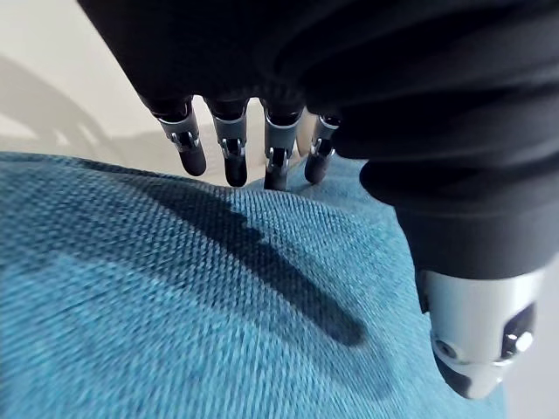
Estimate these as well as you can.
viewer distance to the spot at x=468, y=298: 7.1 cm
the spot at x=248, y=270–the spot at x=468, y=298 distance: 6.8 cm
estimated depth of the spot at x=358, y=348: 11.0 cm
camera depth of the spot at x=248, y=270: 9.8 cm
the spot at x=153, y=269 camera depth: 9.2 cm
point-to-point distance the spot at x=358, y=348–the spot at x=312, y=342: 2.5 cm
